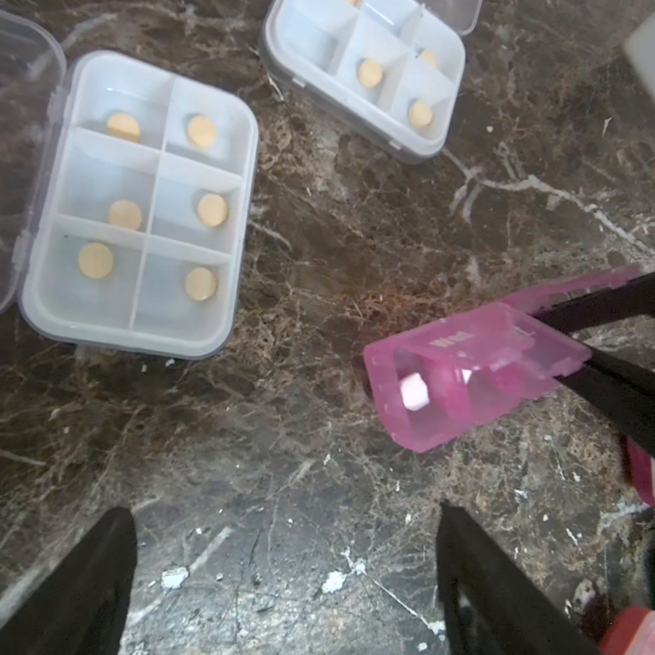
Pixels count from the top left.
finger alignment to the white six-compartment pillbox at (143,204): left: 5 cm, up: 5 cm
the white six-compartment pillbox along-axis distance ahead of gripper: 8 cm
